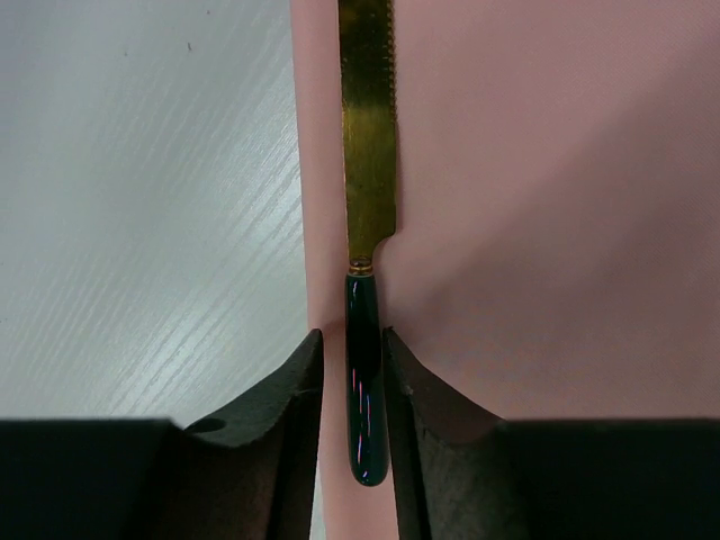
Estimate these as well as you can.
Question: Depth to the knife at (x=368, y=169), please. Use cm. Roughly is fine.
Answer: 13

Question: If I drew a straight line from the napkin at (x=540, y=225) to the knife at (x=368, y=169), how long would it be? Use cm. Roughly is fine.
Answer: 5

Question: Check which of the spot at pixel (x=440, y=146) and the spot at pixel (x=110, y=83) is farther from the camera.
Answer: spot at pixel (x=110, y=83)

